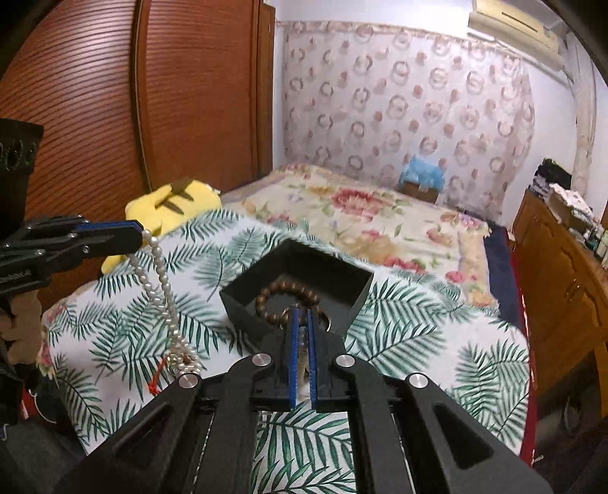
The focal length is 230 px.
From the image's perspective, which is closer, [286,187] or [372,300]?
[372,300]

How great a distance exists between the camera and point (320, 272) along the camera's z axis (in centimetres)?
31.1

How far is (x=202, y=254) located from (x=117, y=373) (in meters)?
0.243

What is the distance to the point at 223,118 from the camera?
100.2 cm

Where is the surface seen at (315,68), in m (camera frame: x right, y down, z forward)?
(0.121, -1.699, 1.615)

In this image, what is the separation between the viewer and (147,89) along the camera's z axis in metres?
0.570

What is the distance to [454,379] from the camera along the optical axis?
0.674 feet

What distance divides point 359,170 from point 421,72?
1113mm

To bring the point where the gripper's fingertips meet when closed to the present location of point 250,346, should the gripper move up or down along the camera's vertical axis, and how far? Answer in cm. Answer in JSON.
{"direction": "down", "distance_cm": 6.7}

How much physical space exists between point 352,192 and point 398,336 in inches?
44.02

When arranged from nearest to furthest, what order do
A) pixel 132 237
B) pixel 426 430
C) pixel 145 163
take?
pixel 426 430 < pixel 132 237 < pixel 145 163

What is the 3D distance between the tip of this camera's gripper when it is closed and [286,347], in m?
0.040

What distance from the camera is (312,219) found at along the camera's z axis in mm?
1020

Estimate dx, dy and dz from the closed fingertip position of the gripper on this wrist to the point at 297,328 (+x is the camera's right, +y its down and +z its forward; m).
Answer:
(-0.003, -0.004, -0.026)

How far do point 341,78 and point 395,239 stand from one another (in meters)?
1.617

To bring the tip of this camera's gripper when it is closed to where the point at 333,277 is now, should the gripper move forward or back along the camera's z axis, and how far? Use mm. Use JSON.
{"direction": "forward", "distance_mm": 173}

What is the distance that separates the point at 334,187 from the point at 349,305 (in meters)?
1.125

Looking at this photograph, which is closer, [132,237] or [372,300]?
[132,237]

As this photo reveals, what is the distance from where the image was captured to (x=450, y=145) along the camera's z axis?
149.8 cm

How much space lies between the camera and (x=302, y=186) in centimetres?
127.0

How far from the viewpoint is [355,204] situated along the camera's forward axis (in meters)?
1.170

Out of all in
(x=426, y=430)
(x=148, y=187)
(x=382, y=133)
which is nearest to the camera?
(x=426, y=430)

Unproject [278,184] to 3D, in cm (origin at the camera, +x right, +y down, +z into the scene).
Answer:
(-12.9, -39.1, 122.9)

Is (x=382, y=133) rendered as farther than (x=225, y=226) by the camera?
Yes

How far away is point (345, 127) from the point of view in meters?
1.851

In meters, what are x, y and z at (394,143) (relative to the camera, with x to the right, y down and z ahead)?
(0.791, -0.975, 1.737)

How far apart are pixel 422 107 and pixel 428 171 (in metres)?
0.563
